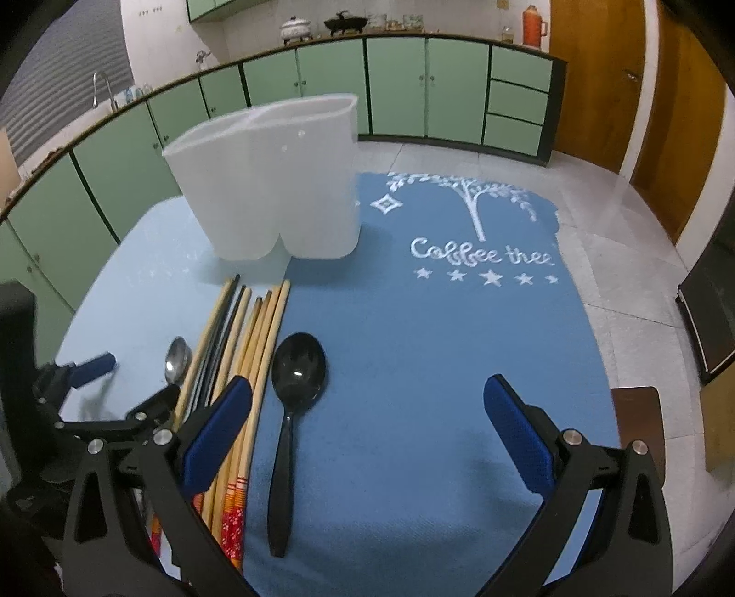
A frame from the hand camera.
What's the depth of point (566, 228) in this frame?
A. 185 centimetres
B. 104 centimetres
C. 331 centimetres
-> B. 104 centimetres
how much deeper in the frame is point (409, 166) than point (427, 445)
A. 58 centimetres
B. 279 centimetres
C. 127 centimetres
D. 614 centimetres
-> C. 127 centimetres
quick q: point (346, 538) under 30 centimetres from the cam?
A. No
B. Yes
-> B. Yes
